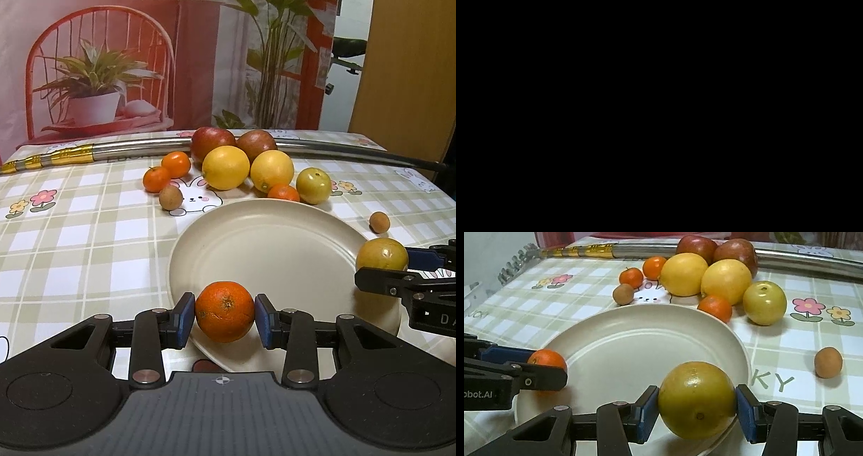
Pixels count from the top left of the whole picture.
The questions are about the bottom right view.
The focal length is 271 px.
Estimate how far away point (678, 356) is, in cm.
24.9
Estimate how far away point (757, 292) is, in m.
0.272
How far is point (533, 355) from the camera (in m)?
0.192
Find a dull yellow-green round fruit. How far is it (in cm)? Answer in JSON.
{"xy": [697, 399], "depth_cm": 12.3}
